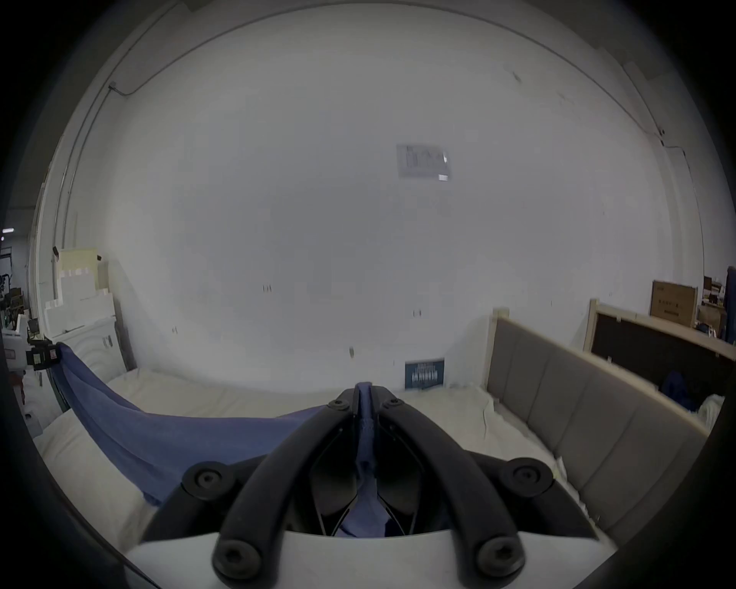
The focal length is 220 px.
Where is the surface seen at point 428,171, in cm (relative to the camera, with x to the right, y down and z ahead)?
(24.3, -50.1, 77.3)

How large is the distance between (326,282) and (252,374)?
0.565m

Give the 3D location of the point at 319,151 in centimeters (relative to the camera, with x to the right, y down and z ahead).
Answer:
(-20.2, -59.2, 75.8)

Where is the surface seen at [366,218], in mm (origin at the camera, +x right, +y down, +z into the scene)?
(-7, -293, 800)

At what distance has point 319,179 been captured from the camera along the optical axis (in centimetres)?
77.6

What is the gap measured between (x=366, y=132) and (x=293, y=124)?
1.080ft

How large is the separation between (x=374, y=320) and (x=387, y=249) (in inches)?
11.09

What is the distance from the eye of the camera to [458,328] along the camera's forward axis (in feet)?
2.821

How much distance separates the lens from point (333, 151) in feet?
2.490

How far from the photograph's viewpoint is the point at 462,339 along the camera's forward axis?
2.842 ft

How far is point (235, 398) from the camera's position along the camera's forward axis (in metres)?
0.762

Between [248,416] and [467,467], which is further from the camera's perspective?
[248,416]

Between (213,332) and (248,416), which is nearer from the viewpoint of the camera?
(248,416)

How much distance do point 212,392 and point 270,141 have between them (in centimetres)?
116.4

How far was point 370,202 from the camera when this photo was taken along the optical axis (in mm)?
791

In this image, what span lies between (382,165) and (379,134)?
15.7cm

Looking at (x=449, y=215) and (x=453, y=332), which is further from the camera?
(x=453, y=332)

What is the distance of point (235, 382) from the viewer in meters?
0.887

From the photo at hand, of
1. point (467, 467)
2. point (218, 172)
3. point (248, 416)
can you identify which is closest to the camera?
point (467, 467)

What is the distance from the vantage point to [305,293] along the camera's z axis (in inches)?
32.97

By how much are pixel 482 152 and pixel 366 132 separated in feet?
1.714

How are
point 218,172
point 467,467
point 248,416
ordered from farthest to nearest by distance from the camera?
point 218,172
point 248,416
point 467,467

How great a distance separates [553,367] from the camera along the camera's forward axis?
0.415m
